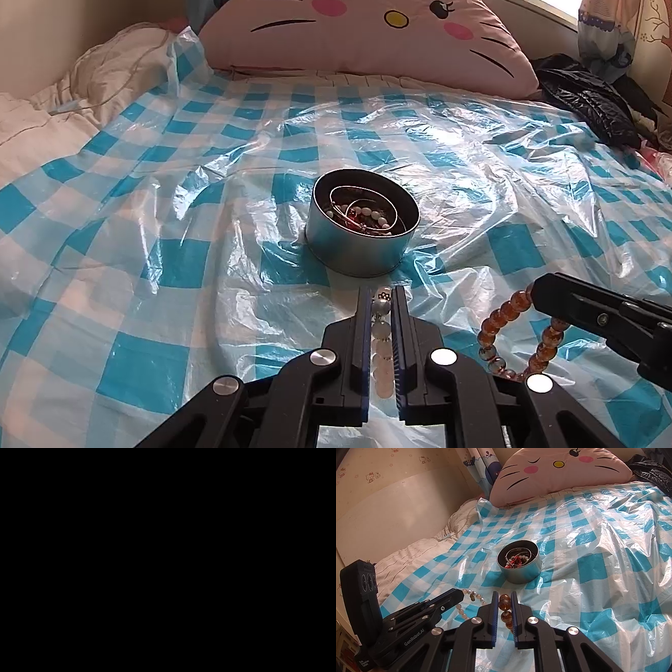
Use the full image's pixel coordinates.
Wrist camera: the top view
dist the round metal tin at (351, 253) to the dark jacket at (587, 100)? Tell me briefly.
1046 mm or so.

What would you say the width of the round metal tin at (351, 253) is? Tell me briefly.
I'd say 87 mm.

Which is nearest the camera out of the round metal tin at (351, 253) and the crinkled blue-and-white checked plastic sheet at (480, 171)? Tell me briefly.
The round metal tin, by the look of it.

